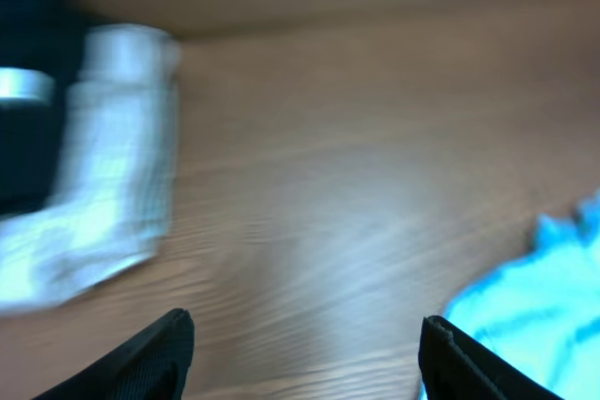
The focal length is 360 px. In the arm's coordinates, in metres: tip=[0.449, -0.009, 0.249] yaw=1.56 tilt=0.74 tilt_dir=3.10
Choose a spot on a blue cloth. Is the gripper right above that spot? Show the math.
Blue cloth: at (563, 311)
Going straight down, the gripper lands at: (298, 313)
Error right in the picture ≈ 0.261 m
Error up in the picture ≈ 0.003 m
Picture right, in the arm's axes = (cos(yaw), sin(yaw)) = (cos(1.56), sin(1.56)) = (0.011, 1.000)
Picture up, in the arm's axes = (-sin(yaw), cos(yaw)) = (-1.000, 0.011)
Move = error right × picture right + error up × picture up = 0.261 × (0.011, 1.000) + 0.003 × (-1.000, 0.011) = (0.000, 0.261) m
Target = tip + move = (0.449, -0.009) + (0.000, 0.261) = (0.449, 0.252) m
Length of the move = √(0.000² + 0.261²) = 0.261 m
Lined up (within 0.02 m)? 0.261 ≥ 0.02, so no
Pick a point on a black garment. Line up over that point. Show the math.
Black garment: at (25, 33)
Going straight down, the gripper lands at: (298, 313)
Error right in the picture ≈ -0.231 m
Error up in the picture ≈ 0.219 m
Picture right, in the arm's axes = (cos(yaw), sin(yaw)) = (cos(1.56), sin(1.56)) = (0.011, 1.000)
Picture up, in the arm's axes = (-sin(yaw), cos(yaw)) = (-1.000, 0.011)
Move = error right × picture right + error up × picture up = -0.231 × (0.011, 1.000) + 0.219 × (-1.000, 0.011) = (-0.222, -0.229) m
Target = tip + move = (0.449, -0.009) + (-0.222, -0.229) = (0.227, -0.238) m
Length of the move = √((-0.222)² + (-0.229)²) = 0.319 m
Lined up to begin with (within 0.02 m)? 0.319 ≥ 0.02, so no
